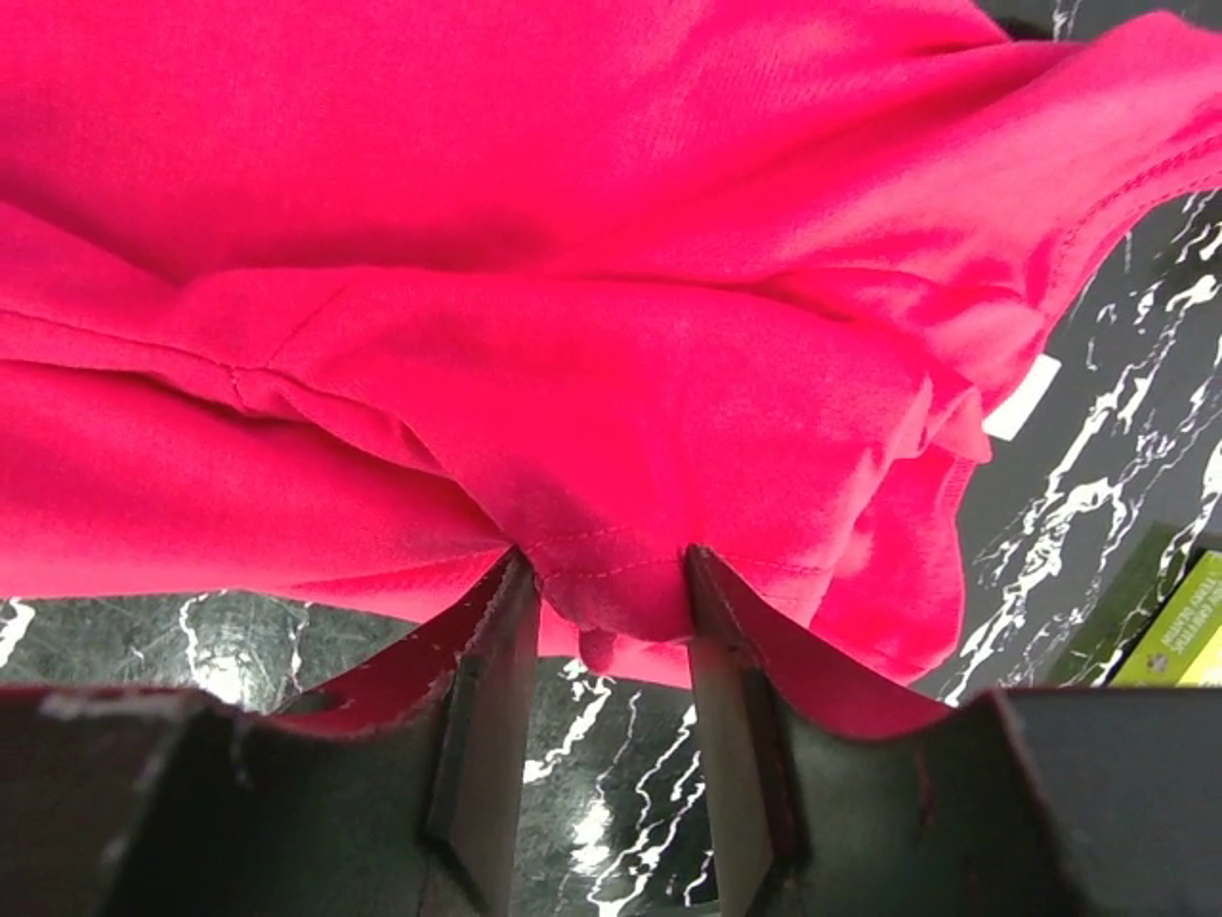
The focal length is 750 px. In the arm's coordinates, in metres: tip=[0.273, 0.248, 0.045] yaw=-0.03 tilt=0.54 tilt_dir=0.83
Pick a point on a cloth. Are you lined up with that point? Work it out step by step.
Cloth: pixel (388, 291)
Going straight down, the gripper lands at: (609, 564)
Offset right in the picture ≈ -0.034 m
Offset up in the picture ≈ 0.053 m
Picture right, in the arm's axes = (cos(yaw), sin(yaw)) = (cos(-0.03), sin(-0.03)) = (1.000, -0.030)
Picture up, in the arm's axes = (-sin(yaw), cos(yaw)) = (0.030, 1.000)
Move = offset right × picture right + offset up × picture up = -0.034 × (1.000, -0.030) + 0.053 × (0.030, 1.000) = (-0.032, 0.054) m
New position = tip + move = (0.273, 0.248) + (-0.032, 0.054) = (0.241, 0.302) m
Length of the move = √((-0.032)² + 0.054²) = 0.063 m
Lined up (within 0.02 m)? 0.063 ≥ 0.02, so no
